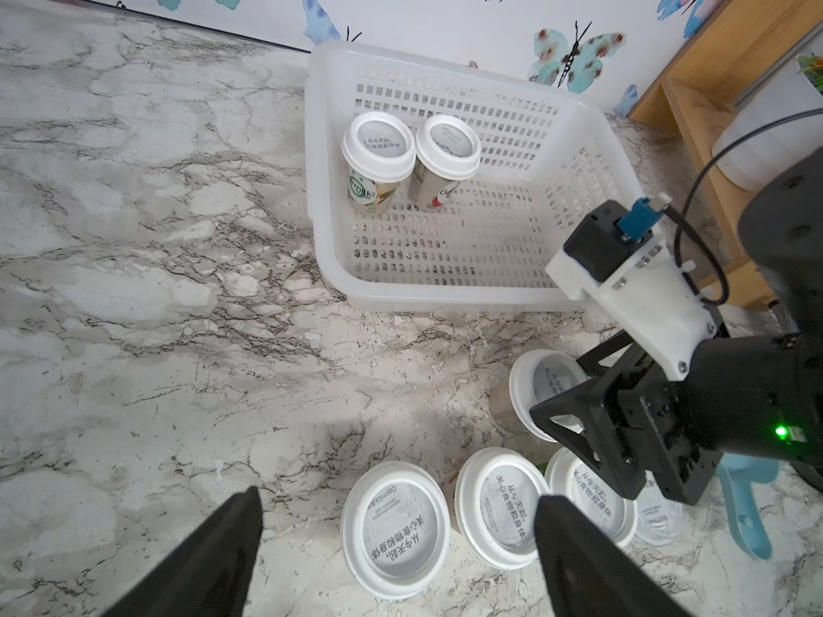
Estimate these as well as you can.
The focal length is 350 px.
1. Compute the x-y correction (end-effector frame, no approach) needed to point the gripper at the yogurt jar at (377, 144).
left: 2 centimeters, up: 7 centimeters
2. would 18 centimeters of forward travel leave the gripper short of the yogurt jar at (377, 144)
(Y/N)
Y
3. How far ahead of your fingertips is the white basket at (466, 258), counting only the way the gripper faces?
33 centimeters
4. Does the white basket at (466, 258) lie on the left-hand or right-hand side of the gripper?
right
